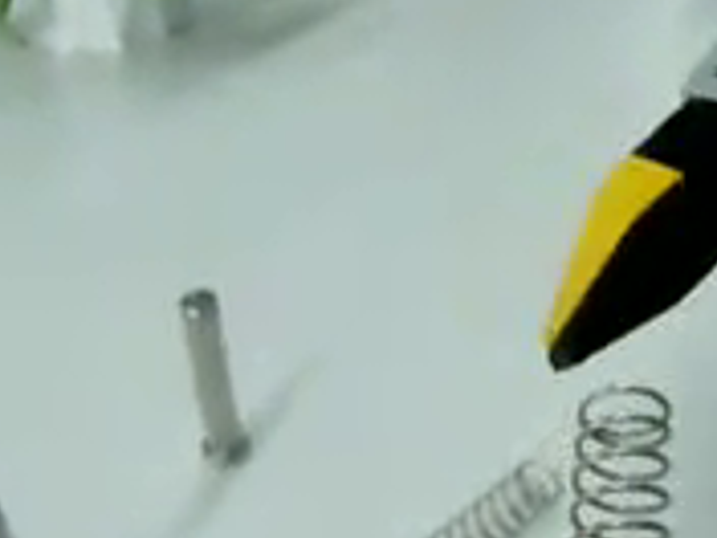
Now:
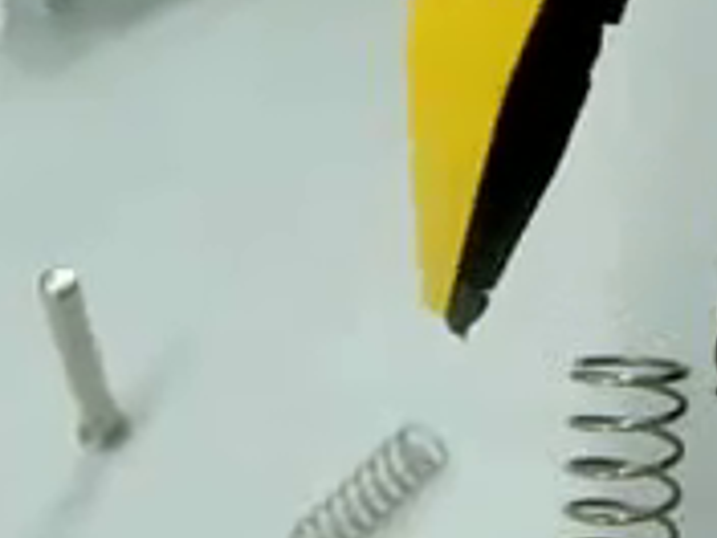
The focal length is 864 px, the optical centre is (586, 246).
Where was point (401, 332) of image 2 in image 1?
[525, 366]
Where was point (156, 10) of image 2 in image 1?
[274, 44]
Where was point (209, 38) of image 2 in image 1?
[327, 77]
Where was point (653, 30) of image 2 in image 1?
out of view
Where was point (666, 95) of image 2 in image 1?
out of view
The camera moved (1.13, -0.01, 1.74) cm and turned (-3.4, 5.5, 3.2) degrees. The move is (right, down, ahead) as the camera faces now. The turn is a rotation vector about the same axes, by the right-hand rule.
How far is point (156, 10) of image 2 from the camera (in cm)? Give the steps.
Match in image 1: (274, 44)
Lens distortion: too large to triangulate
Estimated depth ≈ 57.0 cm
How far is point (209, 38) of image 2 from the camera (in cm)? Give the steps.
Match in image 1: (327, 77)
Lens distortion: too large to triangulate
Estimated depth ≈ 52.1 cm
